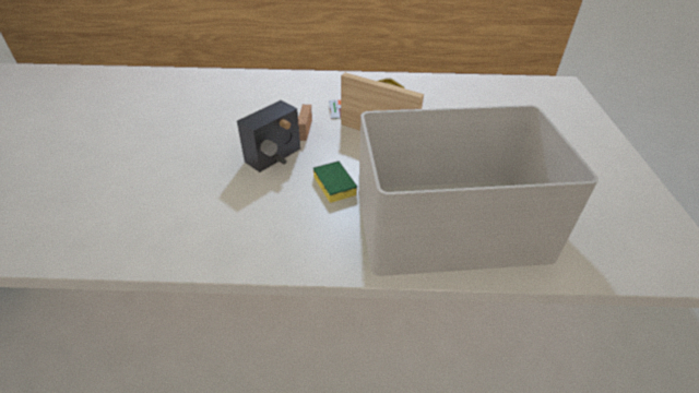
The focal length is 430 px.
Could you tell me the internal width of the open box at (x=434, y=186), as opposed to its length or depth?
around 228 mm

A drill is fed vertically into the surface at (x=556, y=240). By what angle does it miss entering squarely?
around 90 deg

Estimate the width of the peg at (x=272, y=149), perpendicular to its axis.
around 30 mm

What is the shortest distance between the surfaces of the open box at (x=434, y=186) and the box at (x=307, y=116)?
around 227 mm

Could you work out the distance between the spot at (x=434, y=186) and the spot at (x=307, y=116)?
around 363 mm

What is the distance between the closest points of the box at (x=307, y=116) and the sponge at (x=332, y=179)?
around 139 mm

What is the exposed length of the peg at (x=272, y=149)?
around 21 mm

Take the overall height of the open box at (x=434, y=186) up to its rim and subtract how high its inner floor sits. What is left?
around 188 mm

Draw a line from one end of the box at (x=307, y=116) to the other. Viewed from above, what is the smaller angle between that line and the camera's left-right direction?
around 86 deg

